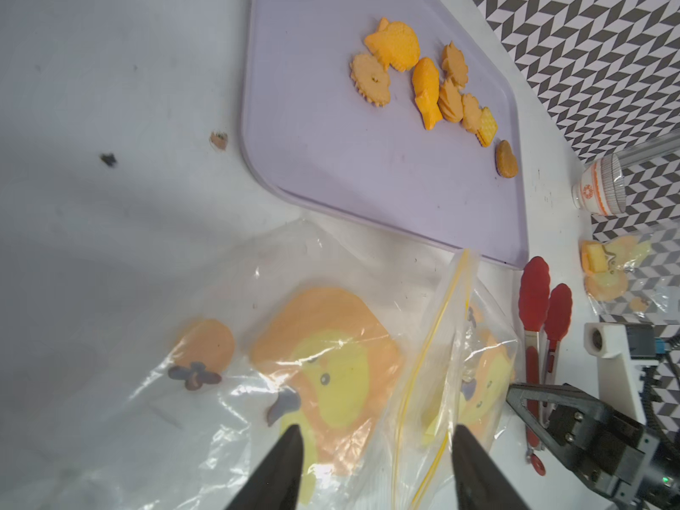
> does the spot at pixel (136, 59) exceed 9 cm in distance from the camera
Yes
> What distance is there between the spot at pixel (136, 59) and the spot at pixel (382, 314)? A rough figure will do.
Estimated: 21 cm.
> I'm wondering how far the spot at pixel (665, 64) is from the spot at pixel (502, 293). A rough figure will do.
Estimated: 52 cm.
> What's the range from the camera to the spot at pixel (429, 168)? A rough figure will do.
Its depth is about 30 cm.
